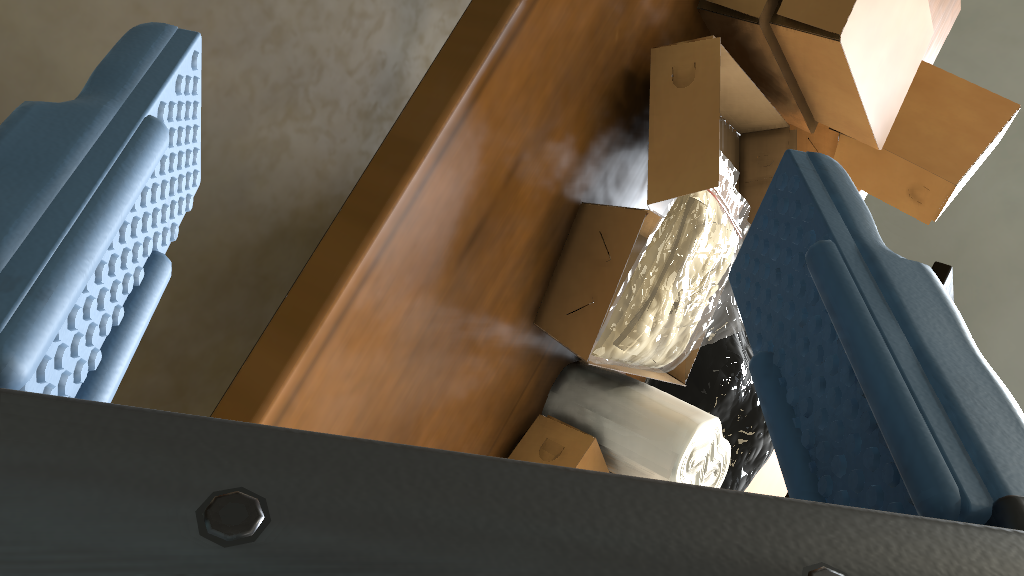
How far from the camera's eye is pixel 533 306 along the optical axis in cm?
53.4

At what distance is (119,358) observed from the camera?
113mm

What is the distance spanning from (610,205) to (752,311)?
374 millimetres

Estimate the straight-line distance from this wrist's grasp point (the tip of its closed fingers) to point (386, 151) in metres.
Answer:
0.28

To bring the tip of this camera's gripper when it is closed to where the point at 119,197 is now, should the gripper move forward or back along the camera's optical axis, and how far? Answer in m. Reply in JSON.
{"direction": "back", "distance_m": 0.049}

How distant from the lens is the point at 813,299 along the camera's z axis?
13.1cm

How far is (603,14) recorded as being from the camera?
19.32 inches

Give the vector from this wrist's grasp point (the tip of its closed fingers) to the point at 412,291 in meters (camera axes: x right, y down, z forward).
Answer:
(-0.045, 0.023, 0.291)

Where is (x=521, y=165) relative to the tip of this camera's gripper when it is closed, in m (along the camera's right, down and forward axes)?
(0.009, -0.044, 0.326)

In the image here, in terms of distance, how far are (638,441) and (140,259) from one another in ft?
1.48

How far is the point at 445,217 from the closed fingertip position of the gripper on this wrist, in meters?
0.29

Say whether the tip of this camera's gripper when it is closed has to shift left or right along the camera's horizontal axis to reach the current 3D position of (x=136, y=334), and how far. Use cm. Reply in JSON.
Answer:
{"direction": "left", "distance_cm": 4.6}

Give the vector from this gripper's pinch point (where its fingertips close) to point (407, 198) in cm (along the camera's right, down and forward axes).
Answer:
(-4.5, -2.1, 26.6)

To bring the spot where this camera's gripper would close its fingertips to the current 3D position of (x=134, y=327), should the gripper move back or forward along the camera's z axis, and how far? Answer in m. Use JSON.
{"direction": "back", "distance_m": 0.034}

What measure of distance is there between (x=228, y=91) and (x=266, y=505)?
121.5 cm

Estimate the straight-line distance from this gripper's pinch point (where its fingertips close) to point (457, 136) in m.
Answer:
0.28

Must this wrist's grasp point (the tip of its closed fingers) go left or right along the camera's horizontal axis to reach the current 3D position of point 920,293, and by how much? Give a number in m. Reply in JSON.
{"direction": "right", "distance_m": 0.059}

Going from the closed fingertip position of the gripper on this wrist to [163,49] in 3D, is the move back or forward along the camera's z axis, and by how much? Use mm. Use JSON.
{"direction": "back", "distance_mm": 22}

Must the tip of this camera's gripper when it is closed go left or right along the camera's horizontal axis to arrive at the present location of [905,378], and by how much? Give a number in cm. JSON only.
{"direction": "right", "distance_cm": 5.0}

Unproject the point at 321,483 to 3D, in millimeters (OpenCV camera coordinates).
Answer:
(-14, 14, 64)
